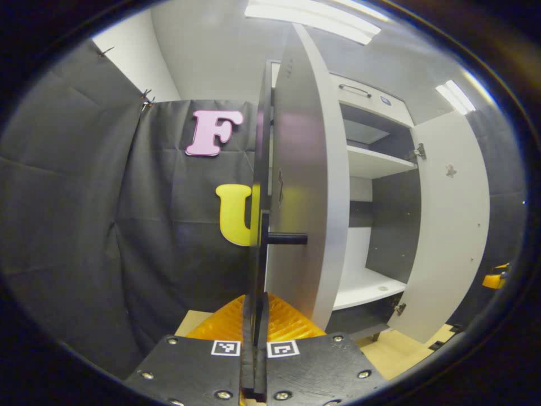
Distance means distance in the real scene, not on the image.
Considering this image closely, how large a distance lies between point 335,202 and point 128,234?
36.63 inches

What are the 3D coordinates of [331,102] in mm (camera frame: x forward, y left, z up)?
(124, -54, 96)

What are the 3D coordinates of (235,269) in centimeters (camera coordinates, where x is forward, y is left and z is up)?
(82.3, 17.0, -37.6)

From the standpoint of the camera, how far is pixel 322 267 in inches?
4.30

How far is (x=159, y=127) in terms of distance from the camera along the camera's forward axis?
0.771 m

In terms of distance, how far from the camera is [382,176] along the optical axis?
25.72 inches

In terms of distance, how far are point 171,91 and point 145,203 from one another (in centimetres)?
191.5

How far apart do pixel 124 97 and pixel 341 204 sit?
1.081 m

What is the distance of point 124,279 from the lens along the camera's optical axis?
624 mm

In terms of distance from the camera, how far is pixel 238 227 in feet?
2.693

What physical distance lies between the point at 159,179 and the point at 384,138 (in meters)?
1.054

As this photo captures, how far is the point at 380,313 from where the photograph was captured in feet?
1.682

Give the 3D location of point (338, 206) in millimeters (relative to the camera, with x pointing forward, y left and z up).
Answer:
(115, -46, -2)

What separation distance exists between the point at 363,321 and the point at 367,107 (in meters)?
0.899

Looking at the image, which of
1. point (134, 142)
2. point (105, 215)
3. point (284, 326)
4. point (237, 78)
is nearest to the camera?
point (284, 326)

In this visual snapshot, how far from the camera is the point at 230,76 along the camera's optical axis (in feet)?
5.492

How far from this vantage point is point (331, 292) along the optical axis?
10.9 centimetres

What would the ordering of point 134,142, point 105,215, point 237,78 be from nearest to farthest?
point 105,215, point 134,142, point 237,78

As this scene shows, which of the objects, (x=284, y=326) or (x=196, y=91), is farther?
(x=196, y=91)

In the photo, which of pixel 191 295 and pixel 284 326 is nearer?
pixel 284 326

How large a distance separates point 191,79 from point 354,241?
2.571 meters

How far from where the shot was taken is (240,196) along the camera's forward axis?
2.717 ft

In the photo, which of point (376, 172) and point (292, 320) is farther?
point (376, 172)
